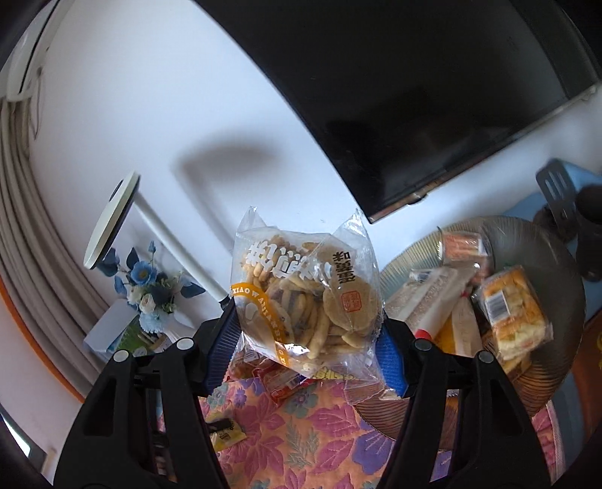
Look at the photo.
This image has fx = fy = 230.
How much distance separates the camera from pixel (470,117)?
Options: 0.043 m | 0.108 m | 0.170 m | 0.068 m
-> 0.170 m
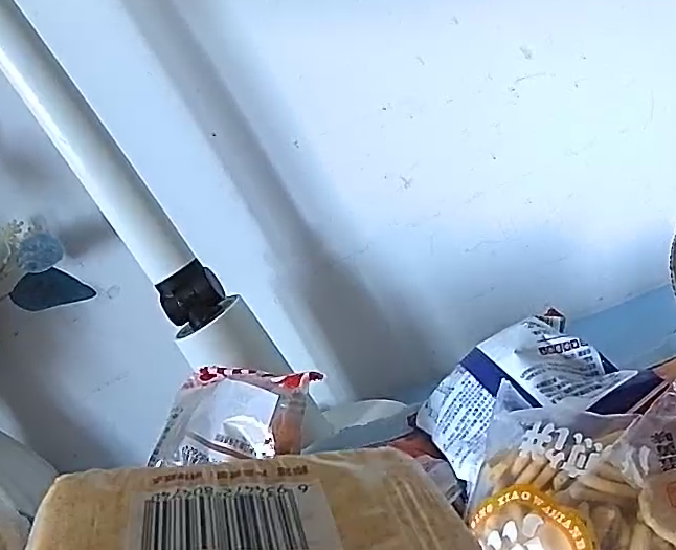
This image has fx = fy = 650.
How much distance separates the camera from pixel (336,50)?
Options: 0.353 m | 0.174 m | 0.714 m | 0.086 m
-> 0.353 m
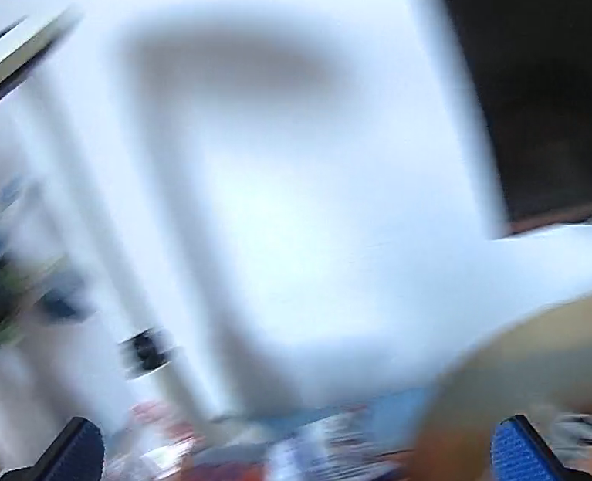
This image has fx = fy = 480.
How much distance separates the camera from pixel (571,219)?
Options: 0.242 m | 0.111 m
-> 0.242 m
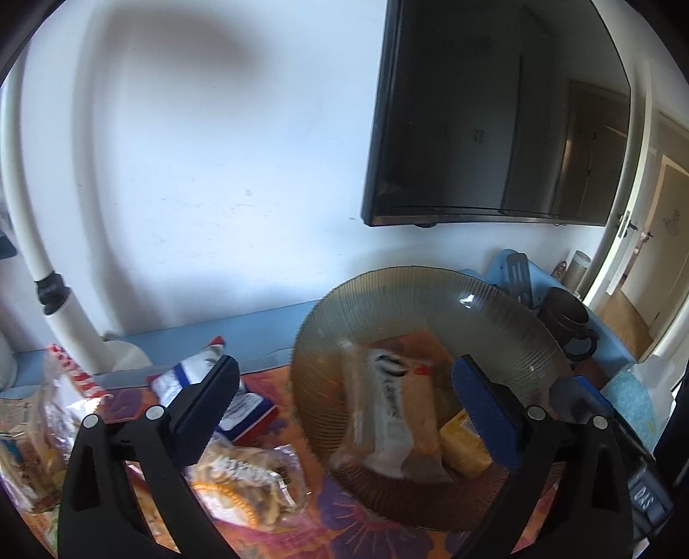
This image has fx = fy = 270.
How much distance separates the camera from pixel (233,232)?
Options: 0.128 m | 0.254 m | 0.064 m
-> 0.254 m
